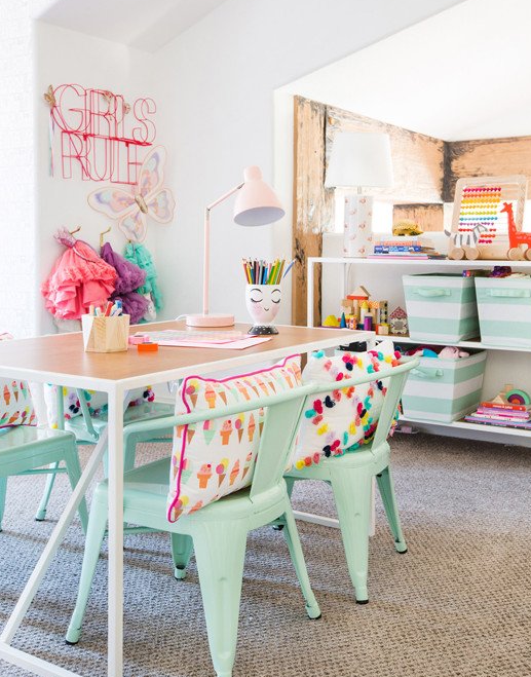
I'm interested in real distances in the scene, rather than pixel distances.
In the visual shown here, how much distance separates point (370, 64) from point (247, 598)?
2.67m

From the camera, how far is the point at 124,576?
2.32 metres

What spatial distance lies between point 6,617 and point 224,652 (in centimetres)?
66

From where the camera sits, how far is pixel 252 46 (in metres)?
3.95

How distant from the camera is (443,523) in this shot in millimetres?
2801

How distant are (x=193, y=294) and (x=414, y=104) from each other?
158cm

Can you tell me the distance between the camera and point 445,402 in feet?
11.8

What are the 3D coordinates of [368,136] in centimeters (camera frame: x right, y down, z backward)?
(47, -92, -382)

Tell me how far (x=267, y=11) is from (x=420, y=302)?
1.53m

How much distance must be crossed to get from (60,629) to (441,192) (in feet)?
13.1

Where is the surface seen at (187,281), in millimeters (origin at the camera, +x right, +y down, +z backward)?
(-402, -291, -4299)

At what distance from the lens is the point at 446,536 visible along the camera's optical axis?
8.75 feet

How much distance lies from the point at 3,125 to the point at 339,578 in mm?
2684

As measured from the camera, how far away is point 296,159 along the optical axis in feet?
13.2

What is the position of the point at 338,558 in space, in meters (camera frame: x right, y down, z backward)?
(0.21, 0.65, -2.46)

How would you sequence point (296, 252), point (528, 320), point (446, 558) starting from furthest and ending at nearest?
point (296, 252), point (528, 320), point (446, 558)

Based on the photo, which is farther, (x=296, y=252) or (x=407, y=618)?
(x=296, y=252)

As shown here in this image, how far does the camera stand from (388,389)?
2212 mm

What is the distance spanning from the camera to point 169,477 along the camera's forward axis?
6.05ft

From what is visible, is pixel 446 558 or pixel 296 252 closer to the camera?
pixel 446 558

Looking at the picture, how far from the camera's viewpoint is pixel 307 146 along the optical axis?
4.08 metres

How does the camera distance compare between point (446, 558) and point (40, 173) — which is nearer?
point (446, 558)

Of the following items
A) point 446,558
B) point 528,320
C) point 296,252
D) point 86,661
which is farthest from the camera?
point 296,252
